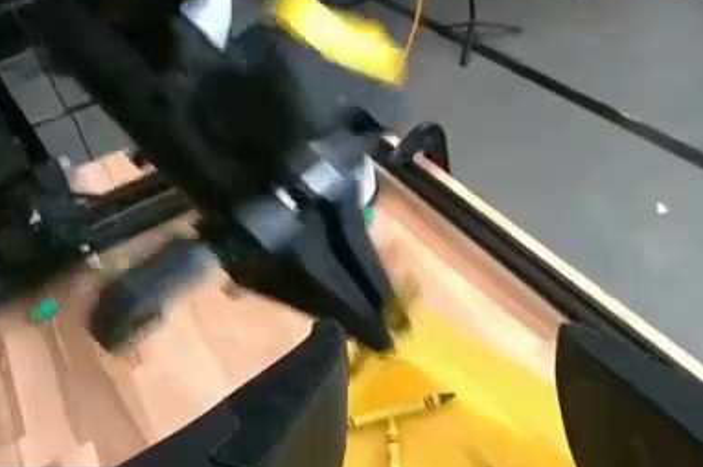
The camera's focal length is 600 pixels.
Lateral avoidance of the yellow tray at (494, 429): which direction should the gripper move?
left
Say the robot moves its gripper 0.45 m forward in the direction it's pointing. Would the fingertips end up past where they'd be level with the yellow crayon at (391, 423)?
yes
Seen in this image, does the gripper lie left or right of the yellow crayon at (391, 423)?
right
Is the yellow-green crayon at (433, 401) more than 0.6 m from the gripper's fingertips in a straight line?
no
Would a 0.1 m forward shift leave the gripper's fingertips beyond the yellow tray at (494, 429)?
no
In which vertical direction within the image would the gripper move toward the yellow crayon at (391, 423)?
down
